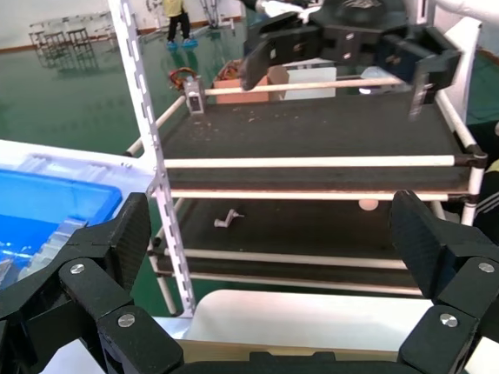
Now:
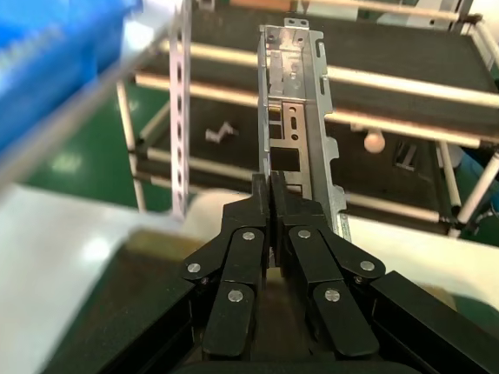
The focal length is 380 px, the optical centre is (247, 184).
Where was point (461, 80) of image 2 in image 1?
[422, 142]
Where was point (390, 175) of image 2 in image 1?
[387, 230]
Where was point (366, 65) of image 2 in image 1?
[336, 145]
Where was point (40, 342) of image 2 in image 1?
out of view
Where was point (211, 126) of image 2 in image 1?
[219, 215]
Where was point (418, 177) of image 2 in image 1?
hidden
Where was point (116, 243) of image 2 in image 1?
hidden
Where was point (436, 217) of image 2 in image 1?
hidden
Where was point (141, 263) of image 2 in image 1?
hidden
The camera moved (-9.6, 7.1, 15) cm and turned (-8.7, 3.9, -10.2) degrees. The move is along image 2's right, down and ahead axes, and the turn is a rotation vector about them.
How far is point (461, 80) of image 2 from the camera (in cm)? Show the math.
Same point in image 1: (422, 142)
Lens distortion: small
With the camera's turn undone = (422, 142) rotated by (8.7, -3.9, 10.2) degrees = (405, 114)
Disparity in x = 405 - 461 = -56 px
Pixels from centre = 405 - 247 = 158 px
Depth = (focal length · move right - pixels from centre · move ahead) / disparity = (380 · (-9.6) - 158 · 15) / (-56) = (-3648 - 2370) / (-56) = -6018 / (-56) = 107.5 cm
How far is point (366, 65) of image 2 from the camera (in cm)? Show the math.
Same point in image 1: (336, 145)
Lens distortion: small
With the camera's turn undone = (336, 145) rotated by (8.7, -3.9, 10.2) degrees = (322, 101)
Disparity in x = 322 - 366 = -44 px
Pixels from centre = 322 - 247 = 75 px
Depth = (focal length · move right - pixels from centre · move ahead) / disparity = (380 · (-9.6) - 75 · 15) / (-44) = (-3648 - 1125) / (-44) = -4773 / (-44) = 108.5 cm
